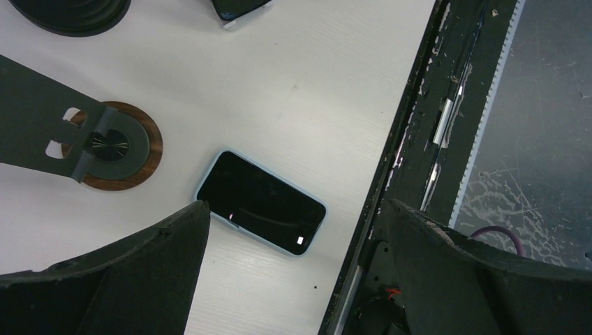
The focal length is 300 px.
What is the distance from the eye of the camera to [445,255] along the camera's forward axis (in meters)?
0.088

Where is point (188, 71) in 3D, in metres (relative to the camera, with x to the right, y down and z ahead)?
(-0.126, -0.109, 0.338)

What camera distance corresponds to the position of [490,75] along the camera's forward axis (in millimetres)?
455

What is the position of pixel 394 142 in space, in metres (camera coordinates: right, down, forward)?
(0.128, -0.035, 0.413)

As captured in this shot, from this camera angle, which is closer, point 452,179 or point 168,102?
point 168,102

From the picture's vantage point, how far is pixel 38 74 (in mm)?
209

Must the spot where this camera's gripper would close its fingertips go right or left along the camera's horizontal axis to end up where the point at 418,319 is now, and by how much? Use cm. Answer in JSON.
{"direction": "right", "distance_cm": 4.5}

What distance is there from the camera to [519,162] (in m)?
0.472

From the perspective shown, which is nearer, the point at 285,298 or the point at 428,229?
the point at 428,229

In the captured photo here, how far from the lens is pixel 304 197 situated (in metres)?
0.365

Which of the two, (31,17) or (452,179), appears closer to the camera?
(31,17)

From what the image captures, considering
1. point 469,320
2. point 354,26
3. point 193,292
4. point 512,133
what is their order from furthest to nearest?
1. point 512,133
2. point 354,26
3. point 193,292
4. point 469,320

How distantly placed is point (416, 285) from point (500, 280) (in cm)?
5.0

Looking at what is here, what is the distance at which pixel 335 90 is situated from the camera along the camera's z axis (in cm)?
38.8

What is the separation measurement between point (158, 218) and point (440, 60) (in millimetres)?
428

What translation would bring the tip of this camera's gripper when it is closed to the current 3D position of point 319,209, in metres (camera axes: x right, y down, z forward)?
(0.025, 0.032, 0.221)

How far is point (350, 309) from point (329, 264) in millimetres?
68

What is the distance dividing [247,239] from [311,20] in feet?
0.924

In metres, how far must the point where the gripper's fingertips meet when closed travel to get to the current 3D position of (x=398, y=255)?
0.052

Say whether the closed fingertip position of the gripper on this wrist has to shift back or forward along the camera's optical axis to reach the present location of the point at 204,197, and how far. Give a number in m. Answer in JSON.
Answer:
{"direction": "forward", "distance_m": 0.184}

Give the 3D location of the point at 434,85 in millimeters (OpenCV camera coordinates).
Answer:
(192, -119, 430)

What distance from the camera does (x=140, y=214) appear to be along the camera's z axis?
0.325 m

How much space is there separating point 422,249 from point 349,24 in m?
0.362

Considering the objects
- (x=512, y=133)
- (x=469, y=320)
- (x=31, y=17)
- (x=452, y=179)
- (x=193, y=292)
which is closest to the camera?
(x=469, y=320)

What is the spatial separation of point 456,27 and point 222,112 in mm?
362

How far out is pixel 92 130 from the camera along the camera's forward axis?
251mm

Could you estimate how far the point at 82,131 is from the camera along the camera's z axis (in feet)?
0.806
